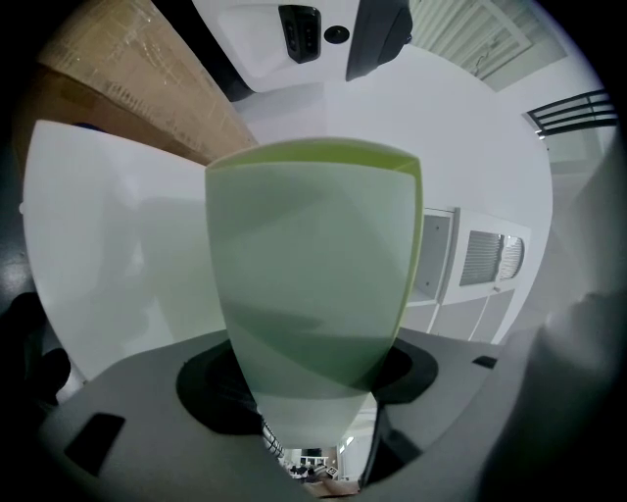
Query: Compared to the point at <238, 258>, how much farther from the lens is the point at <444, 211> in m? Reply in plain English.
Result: The depth of the point at <444, 211> minus the depth of the point at <238, 258> comes out to 0.266 m.
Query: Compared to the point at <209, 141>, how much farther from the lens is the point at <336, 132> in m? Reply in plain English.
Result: The depth of the point at <336, 132> minus the depth of the point at <209, 141> comes out to 0.320 m.
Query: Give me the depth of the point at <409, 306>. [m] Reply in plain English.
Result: By my estimate, the point at <409, 306> is 0.387 m from the camera.
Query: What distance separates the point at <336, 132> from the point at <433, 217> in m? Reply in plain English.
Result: The distance separating the point at <336, 132> and the point at <433, 217> is roughly 0.496 m.
